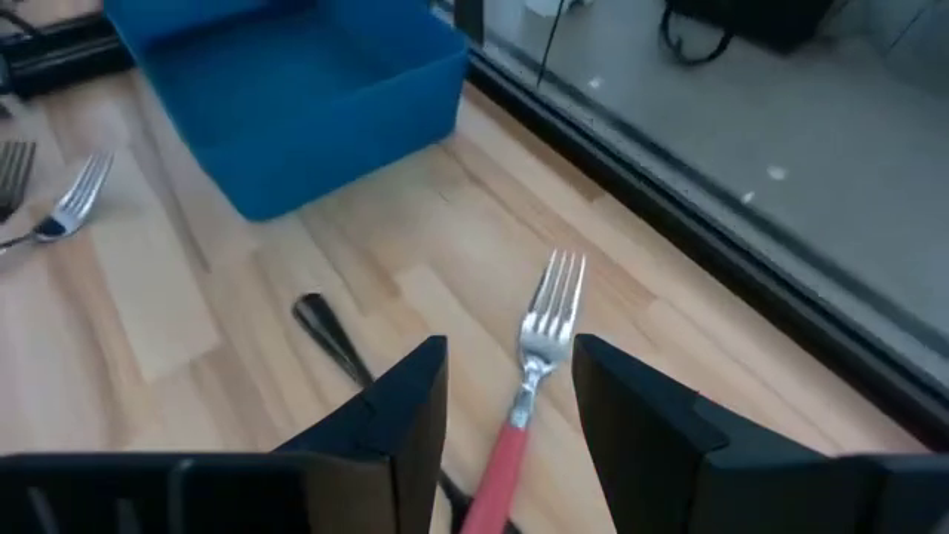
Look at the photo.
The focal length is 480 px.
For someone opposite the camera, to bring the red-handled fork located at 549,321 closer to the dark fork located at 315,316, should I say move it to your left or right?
Right

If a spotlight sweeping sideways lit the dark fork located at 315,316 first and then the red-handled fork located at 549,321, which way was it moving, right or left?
Right

